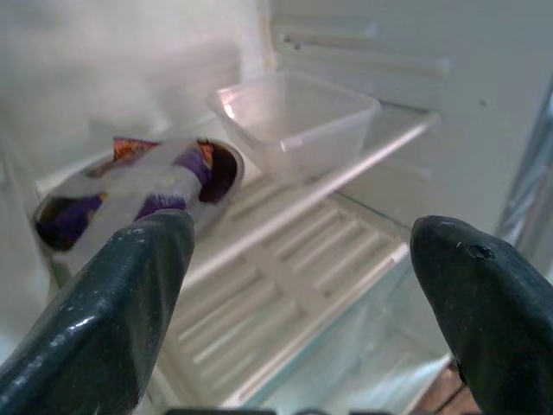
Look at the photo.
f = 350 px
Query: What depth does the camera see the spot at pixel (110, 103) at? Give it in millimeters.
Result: 390 millimeters.
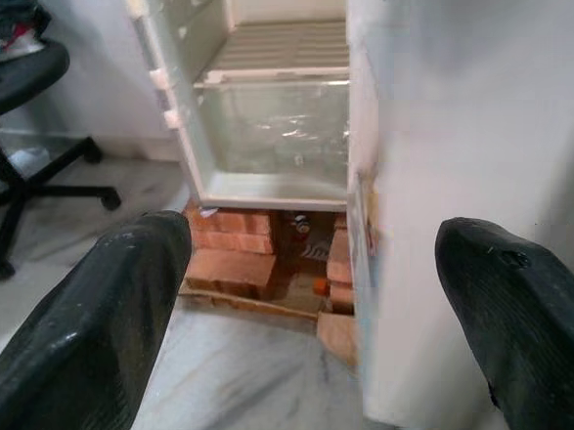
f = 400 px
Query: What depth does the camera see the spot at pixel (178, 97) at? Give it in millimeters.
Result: 740 millimeters.
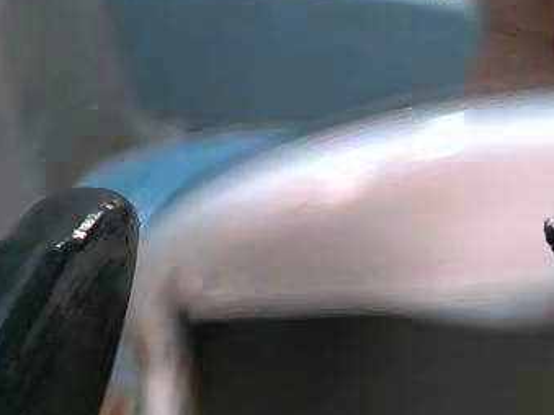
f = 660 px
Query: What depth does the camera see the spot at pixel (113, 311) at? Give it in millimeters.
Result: 91 millimeters.
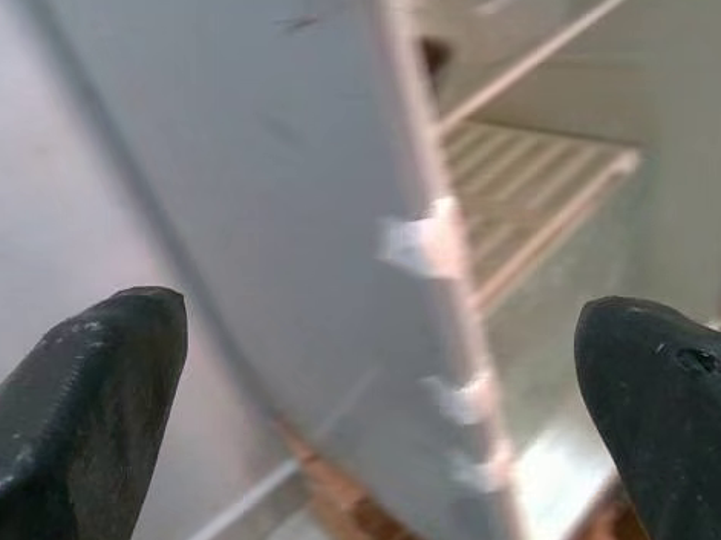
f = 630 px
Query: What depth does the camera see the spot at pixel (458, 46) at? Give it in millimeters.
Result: 495 millimeters.
